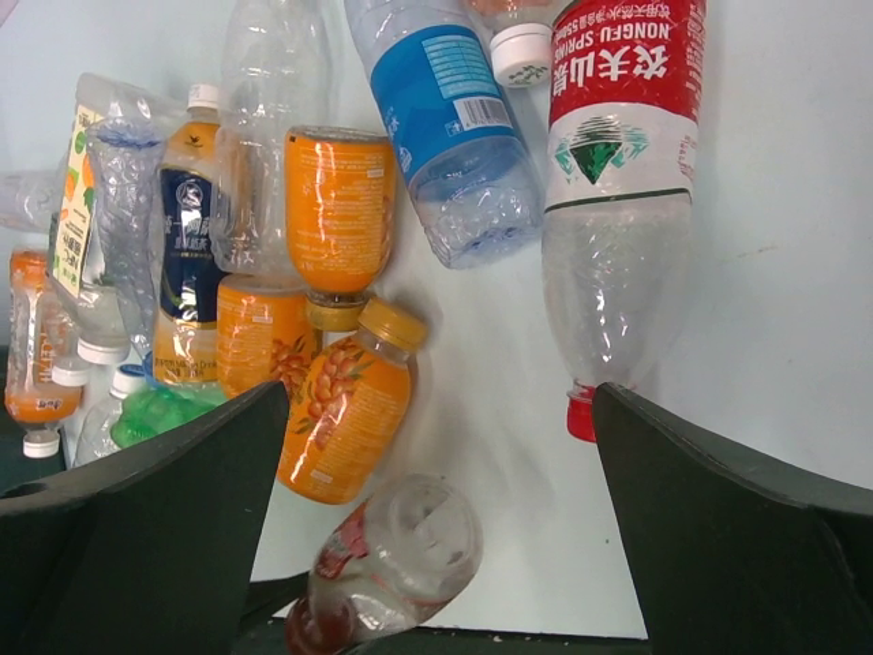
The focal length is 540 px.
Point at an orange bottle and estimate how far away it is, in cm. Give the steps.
Pixel: (349, 405)
Edges: (301, 495), (401, 312)
Apparent size = √((401 − 301)² + (495 − 312)²) = 209 px
Physical size ≈ 12.0 cm
Distance = focal length × physical size ÷ apparent size = 540 × 12.0 ÷ 209 = 31.0 cm
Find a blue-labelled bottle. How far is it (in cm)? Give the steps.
Pixel: (465, 163)
Edges: (391, 140), (504, 99)
Apparent size = √((504 − 391)² + (140 − 99)²) = 120 px
Physical size ≈ 5.9 cm
Distance = focal length × physical size ÷ apparent size = 540 × 5.9 ÷ 120 = 26.6 cm
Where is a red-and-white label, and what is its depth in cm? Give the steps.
Pixel: (629, 57)
Edges: (552, 102), (698, 107)
Apparent size = √((698 − 552)² + (107 − 102)²) = 146 px
Physical size ≈ 5.7 cm
Distance = focal length × physical size ÷ apparent size = 540 × 5.7 ÷ 146 = 21.1 cm
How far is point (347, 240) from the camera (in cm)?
30.1
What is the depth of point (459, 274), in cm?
31.7
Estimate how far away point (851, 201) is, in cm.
21.6
